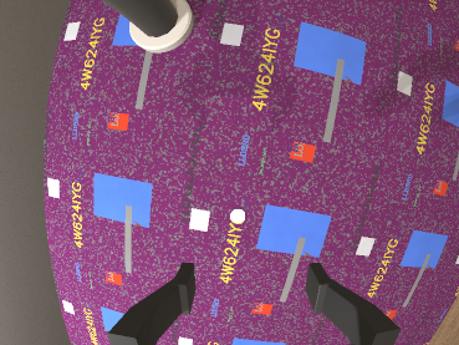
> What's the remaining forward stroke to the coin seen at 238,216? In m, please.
0.196 meters
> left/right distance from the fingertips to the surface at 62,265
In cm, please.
34.7 centimeters to the left
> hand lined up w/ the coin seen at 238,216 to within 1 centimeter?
Nope
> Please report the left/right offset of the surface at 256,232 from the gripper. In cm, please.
1.8 centimeters to the right
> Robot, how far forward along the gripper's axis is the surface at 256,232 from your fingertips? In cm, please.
19.8 centimeters
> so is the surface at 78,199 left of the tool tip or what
Yep
